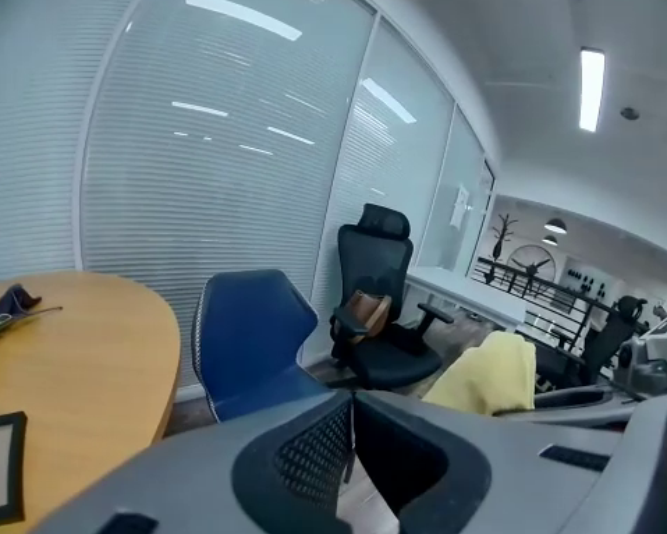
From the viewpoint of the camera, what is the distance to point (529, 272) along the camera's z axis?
7.695 ft

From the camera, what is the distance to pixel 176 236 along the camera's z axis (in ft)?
2.345

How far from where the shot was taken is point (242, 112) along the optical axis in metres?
0.720

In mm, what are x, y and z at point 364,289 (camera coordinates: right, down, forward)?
(168, 122, 1137)

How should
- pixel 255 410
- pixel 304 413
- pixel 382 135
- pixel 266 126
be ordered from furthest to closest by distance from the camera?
pixel 382 135, pixel 266 126, pixel 255 410, pixel 304 413

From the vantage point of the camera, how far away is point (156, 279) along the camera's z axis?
0.703 metres

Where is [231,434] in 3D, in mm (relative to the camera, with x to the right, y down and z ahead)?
(-38, 59, 59)

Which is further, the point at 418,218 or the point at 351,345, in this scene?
the point at 418,218

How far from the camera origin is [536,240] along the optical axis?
235.1 centimetres

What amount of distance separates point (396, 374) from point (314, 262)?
703 millimetres

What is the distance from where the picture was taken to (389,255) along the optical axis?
3.995 ft

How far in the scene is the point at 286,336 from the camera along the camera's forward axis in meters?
0.701

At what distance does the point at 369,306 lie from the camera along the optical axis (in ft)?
3.321

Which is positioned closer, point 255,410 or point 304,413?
point 304,413

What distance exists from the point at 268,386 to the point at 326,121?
117.3cm

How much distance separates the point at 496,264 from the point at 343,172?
3.022 m

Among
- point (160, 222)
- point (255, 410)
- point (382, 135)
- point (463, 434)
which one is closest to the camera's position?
point (463, 434)

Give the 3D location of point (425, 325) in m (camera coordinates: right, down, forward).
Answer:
(0.532, 0.334, 1.115)

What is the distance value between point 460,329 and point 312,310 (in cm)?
245.1

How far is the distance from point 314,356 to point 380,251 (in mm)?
836

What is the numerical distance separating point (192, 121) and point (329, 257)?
0.895 metres

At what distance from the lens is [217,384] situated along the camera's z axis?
0.522 m

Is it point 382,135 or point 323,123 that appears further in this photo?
point 382,135
